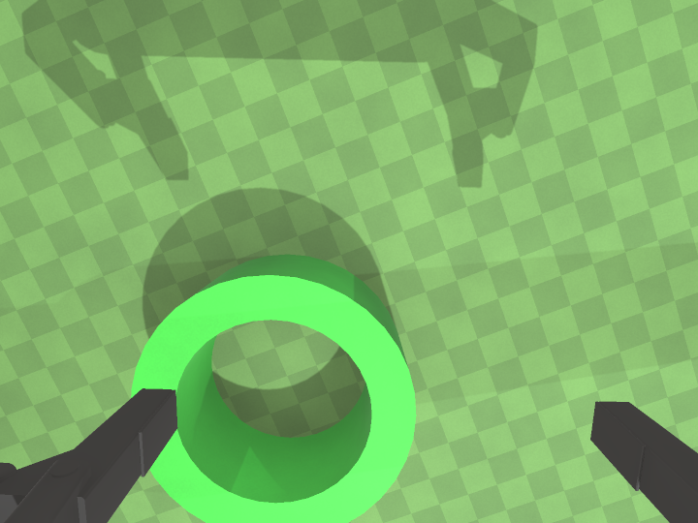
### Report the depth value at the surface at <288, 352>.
226 millimeters from the camera.

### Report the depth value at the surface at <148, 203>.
214 millimeters from the camera.

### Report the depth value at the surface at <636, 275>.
219 millimeters from the camera.

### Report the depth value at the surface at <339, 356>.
227 millimeters from the camera.

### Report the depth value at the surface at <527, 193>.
212 millimeters from the camera.

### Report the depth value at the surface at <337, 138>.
209 millimeters from the camera.

